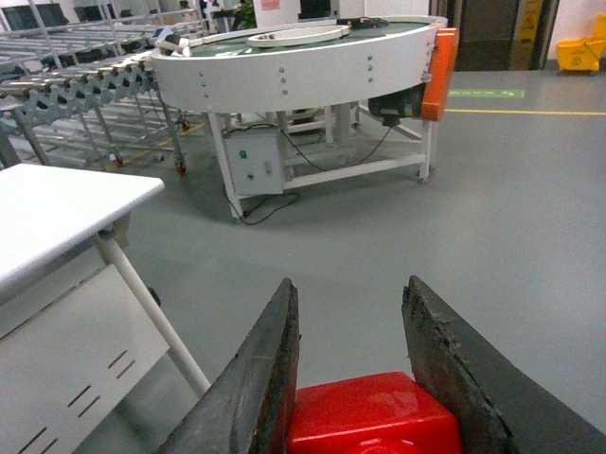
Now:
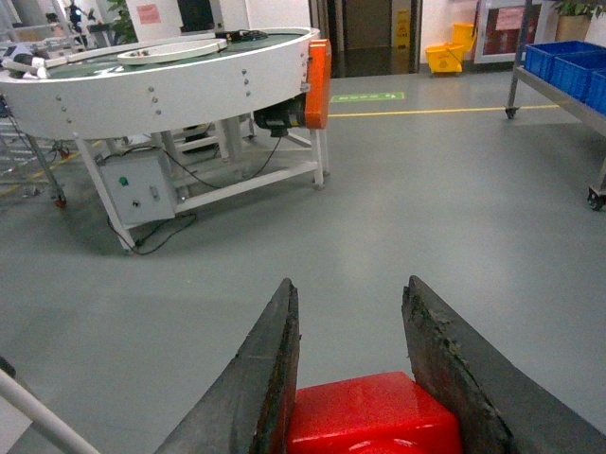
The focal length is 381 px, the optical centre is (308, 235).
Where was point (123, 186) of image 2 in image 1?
[242, 159]
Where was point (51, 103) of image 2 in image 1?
[194, 79]
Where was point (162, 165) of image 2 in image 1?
[279, 142]
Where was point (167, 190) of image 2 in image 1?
[279, 167]
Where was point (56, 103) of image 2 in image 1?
[198, 79]
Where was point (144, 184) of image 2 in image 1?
[260, 159]
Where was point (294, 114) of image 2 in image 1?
[410, 104]
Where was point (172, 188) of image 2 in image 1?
[283, 166]
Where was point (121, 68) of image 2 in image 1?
[251, 50]
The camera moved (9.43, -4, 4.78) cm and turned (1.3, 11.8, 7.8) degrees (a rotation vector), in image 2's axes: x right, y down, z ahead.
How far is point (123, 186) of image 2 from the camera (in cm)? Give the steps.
Match in image 1: (242, 159)
Lens distortion: small
Without the rotation = (242, 159) rotated by (-1.3, -11.8, -7.8) degrees = (148, 179)
Parallax in x = 148 - 123 = 25 px
Pixels from centre = 148 - 308 = -160 px
Depth = (focal length * move right - pixels from centre * move ahead) / parallax = (381 * 9.43 - (-160) * 4.78) / 25 = (3592.83 - (-764.8)) / 25 = 4357.63 / 25 = 174.3 cm
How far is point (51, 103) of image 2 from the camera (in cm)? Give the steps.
Match in image 1: (194, 79)
Lens distortion: small
Without the rotation = (194, 79) rotated by (-1.3, -11.8, -7.8) degrees = (81, 99)
Parallax in x = 81 - 51 = 30 px
Pixels from centre = 81 - 308 = -227 px
Depth = (focal length * move right - pixels from centre * move ahead) / parallax = (381 * 9.43 - (-227) * 4.78) / 30 = (3592.83 - (-1085.06)) / 30 = 4677.89 / 30 = 155.9 cm
